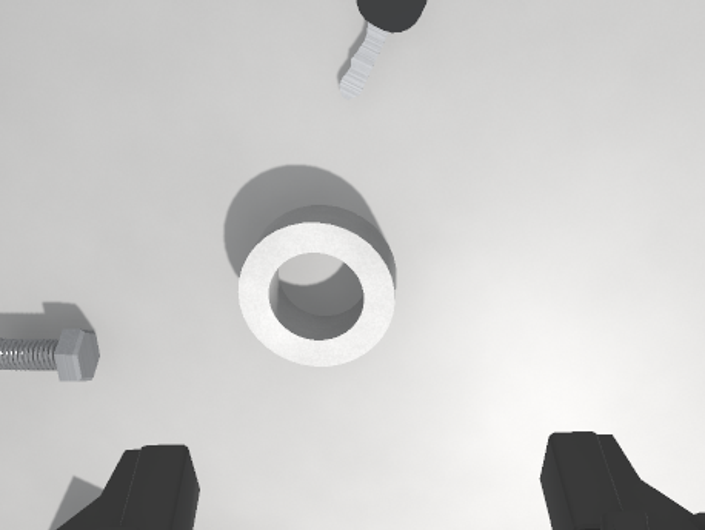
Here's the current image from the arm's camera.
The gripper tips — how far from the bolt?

0.175 m

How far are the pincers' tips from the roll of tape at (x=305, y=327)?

0.126 m

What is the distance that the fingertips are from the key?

0.141 m

